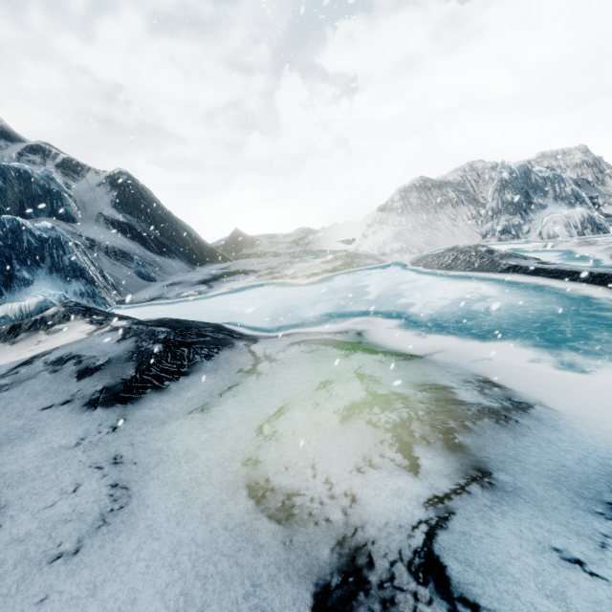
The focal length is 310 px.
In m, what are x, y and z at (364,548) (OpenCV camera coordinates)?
(0.43, 1.78, 2.24)

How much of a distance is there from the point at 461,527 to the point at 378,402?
5.70 ft

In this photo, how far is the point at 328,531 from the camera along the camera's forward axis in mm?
2432

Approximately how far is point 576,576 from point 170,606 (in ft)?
8.98

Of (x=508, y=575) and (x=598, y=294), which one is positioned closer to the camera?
(x=508, y=575)

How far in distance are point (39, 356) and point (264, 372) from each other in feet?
20.3

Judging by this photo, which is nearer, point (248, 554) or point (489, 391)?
point (248, 554)

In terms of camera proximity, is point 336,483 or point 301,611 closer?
point 301,611

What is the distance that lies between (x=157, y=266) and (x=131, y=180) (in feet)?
38.4

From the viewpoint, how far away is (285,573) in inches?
88.3

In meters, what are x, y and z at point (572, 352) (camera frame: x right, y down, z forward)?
(4.82, 0.84, 5.54)

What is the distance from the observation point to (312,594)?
6.77ft

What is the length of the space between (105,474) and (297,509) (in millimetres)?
2470

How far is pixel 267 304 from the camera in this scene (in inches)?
525

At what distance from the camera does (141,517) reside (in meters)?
2.99

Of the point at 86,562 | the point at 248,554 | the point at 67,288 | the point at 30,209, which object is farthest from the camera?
the point at 30,209

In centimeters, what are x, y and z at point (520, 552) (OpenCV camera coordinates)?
(146, 167, 208)

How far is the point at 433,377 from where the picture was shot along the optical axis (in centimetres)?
472

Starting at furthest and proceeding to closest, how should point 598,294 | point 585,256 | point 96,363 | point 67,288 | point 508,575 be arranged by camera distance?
point 67,288 → point 585,256 → point 598,294 → point 96,363 → point 508,575

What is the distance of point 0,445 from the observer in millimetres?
4430

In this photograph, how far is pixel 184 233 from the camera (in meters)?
31.0

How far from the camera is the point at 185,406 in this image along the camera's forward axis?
16.7 ft

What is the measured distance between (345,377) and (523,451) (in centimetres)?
239
